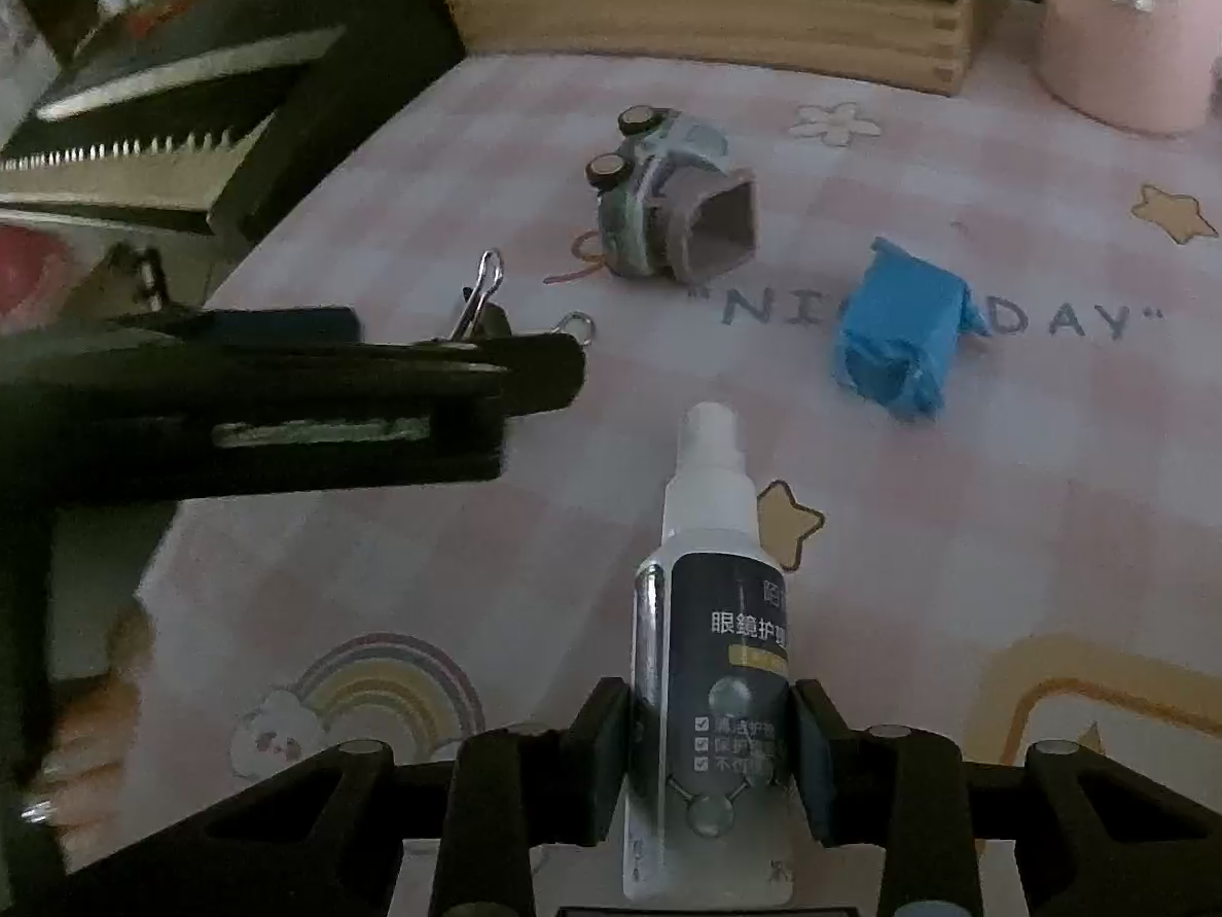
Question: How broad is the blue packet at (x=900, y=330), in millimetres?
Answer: Somewhere near 31 mm.

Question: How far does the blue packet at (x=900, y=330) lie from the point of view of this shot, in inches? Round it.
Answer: Approximately 8 in.

